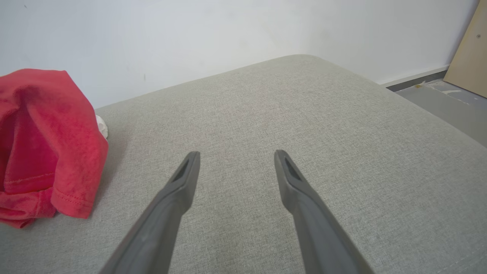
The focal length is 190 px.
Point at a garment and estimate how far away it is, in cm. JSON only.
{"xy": [53, 142], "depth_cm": 18.8}
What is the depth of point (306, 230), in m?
0.07
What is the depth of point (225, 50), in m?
0.58
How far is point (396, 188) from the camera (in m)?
0.17
